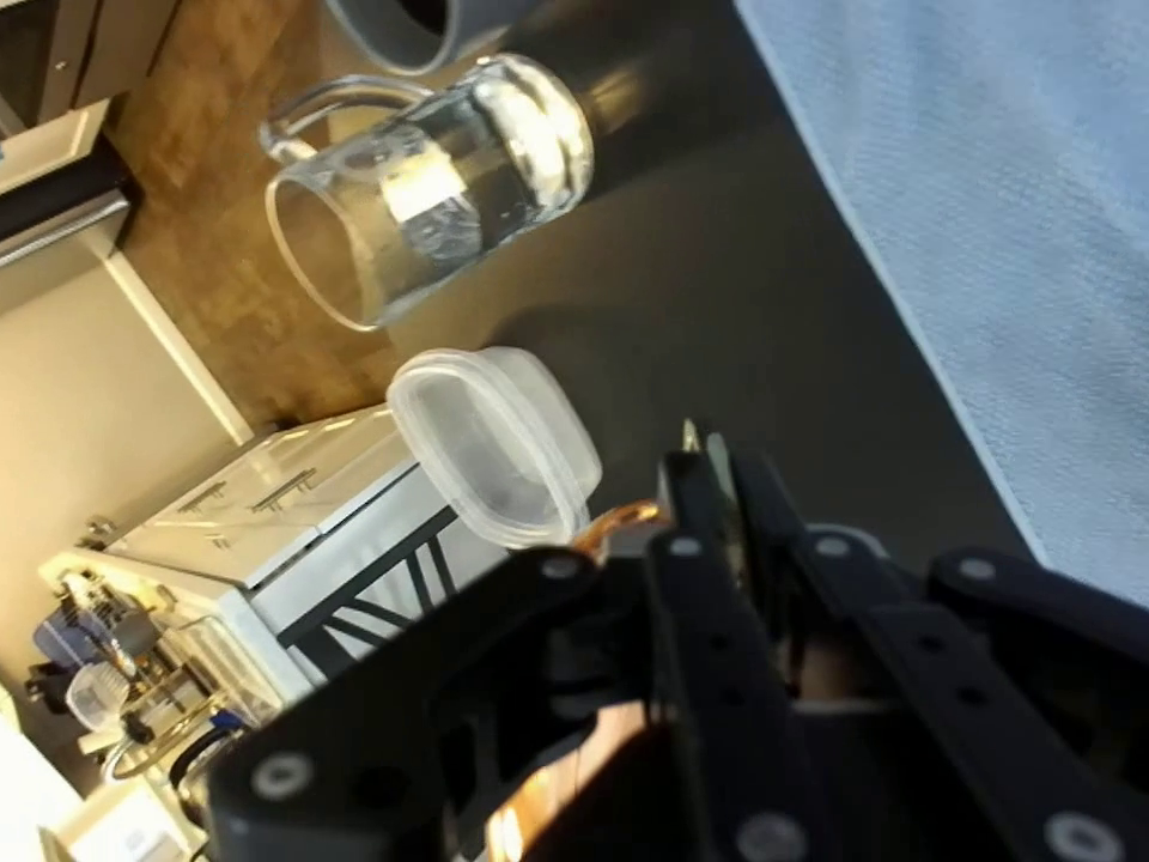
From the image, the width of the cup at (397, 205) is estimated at 17.3 centimetres.
